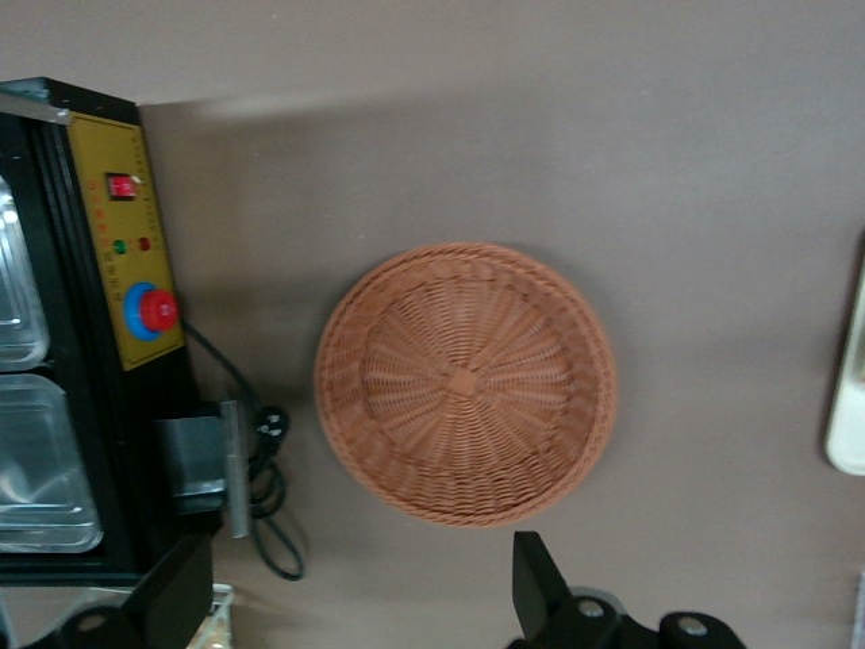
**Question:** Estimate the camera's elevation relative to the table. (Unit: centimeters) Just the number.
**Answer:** 53.2

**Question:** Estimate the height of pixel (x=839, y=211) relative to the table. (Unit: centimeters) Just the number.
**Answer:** 0.0

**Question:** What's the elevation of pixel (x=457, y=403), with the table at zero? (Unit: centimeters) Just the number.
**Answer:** 1.9

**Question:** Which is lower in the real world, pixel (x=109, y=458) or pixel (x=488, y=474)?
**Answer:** pixel (x=488, y=474)

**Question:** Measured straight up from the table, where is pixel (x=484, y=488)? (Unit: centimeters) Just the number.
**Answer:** 3.2

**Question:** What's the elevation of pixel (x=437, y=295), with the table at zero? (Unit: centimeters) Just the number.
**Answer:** 1.6

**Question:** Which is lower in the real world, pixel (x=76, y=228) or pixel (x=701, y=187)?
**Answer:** pixel (x=701, y=187)

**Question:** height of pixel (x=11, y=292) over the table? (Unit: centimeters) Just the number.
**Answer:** 11.9

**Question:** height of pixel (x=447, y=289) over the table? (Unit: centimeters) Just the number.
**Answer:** 1.7

